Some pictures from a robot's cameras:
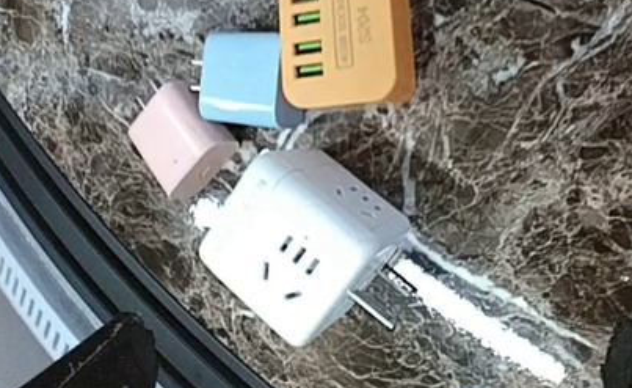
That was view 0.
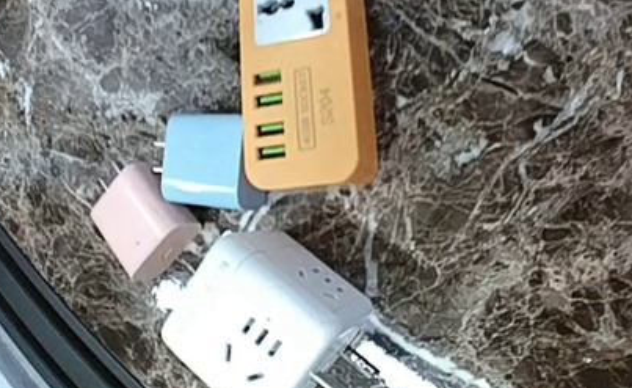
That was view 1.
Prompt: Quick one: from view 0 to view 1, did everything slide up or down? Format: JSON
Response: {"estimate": "down"}

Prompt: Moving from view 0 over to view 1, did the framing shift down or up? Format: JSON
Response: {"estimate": "up"}

